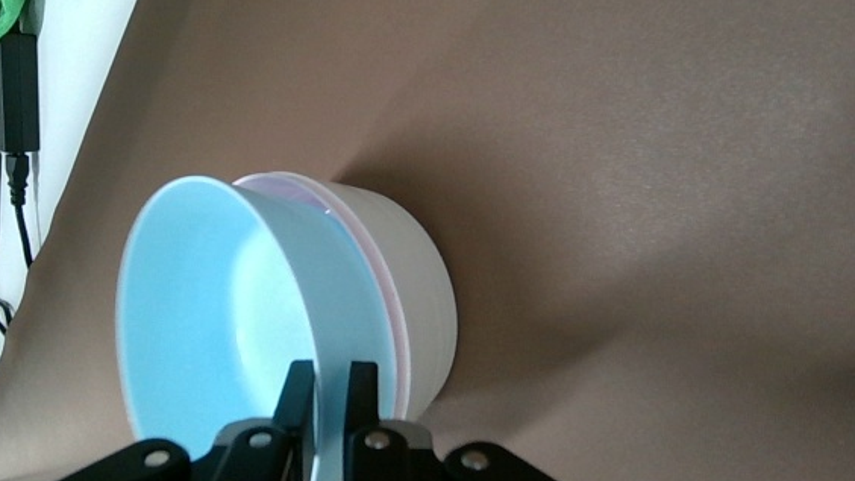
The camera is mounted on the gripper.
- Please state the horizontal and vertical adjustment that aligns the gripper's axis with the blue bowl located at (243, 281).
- 42 mm to the left, 11 mm up.
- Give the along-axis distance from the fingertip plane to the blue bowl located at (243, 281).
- ~80 mm.
